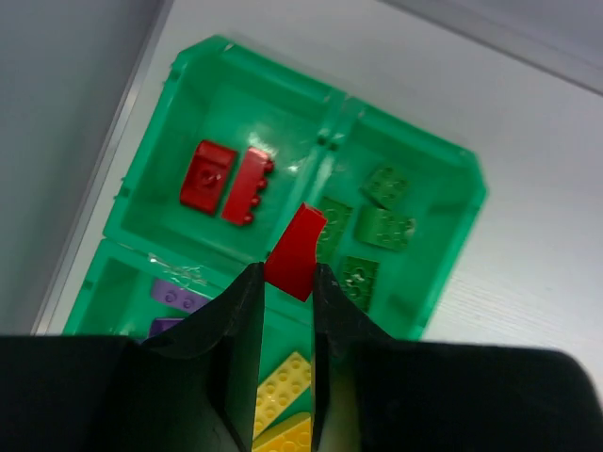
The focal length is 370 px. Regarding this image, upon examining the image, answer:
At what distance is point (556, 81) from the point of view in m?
0.34

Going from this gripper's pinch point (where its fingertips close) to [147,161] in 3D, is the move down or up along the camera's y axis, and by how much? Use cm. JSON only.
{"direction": "up", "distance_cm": 6.7}

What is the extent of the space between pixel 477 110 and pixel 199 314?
34.3cm

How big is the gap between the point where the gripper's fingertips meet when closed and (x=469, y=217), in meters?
0.18

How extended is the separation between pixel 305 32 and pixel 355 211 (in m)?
0.17

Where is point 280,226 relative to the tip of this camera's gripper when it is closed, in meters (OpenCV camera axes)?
(-0.007, -0.021, 0.112)

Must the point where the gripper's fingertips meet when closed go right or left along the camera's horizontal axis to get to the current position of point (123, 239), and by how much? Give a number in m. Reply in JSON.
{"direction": "left", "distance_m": 0.117}

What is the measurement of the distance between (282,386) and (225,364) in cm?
28.6

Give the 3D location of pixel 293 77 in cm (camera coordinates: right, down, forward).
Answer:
(-0.4, -12.5, 29.7)

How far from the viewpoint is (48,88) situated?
282 millimetres

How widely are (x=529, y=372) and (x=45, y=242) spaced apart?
39.8cm

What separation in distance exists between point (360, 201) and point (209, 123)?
0.15 m

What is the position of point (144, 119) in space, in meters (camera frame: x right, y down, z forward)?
(-0.140, -0.103, 0.334)

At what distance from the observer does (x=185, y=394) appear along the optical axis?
0.05m

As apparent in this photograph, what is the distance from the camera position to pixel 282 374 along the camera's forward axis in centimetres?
32.8

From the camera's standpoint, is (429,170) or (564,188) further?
(564,188)

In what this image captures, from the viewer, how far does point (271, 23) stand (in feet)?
1.10

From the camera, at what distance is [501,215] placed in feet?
1.14

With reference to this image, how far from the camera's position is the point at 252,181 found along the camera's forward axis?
0.31 m

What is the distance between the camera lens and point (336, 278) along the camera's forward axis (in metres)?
0.33

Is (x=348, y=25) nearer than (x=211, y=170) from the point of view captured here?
No

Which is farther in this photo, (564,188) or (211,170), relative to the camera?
(564,188)

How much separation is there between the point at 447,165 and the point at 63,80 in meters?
0.32

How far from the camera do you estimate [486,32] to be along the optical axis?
1.129 feet

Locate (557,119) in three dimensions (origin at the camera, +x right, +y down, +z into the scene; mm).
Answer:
(247, -107, 346)
